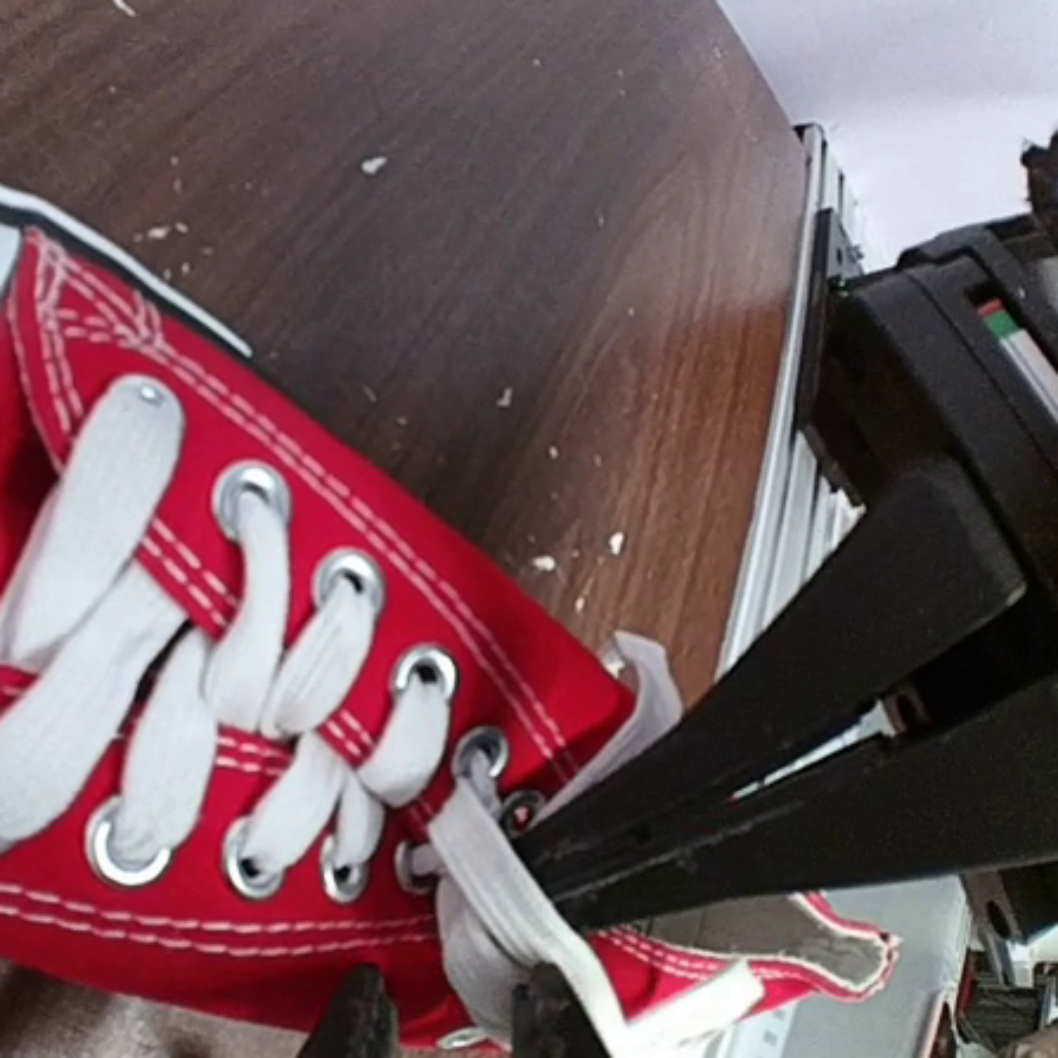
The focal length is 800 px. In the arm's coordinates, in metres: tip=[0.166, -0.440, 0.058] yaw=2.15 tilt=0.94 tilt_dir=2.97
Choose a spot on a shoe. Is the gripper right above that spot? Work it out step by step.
Shoe: pixel (79, 673)
Spot straight below the gripper: (457, 998)
Error right in the image ≈ -0.048 m
Error up in the image ≈ 0.038 m
Image right, in the arm's axes = (cos(yaw), sin(yaw)) = (cos(2.15), sin(2.15)) = (-0.547, 0.837)
Image up, in the arm's axes = (-sin(yaw), cos(yaw)) = (-0.837, -0.547)
Move = error right · image right + error up · image up = -0.048 · (-0.547, 0.837) + 0.038 · (-0.837, -0.547) = (-0.006, -0.061) m
Goal = tip + move = (0.166, -0.440) + (-0.006, -0.061) = (0.160, -0.501) m
Length of the move = √((-0.006)² + (-0.061)²) = 0.061 m
Lined up (within 0.02 m)? 0.061 ≥ 0.02, so no
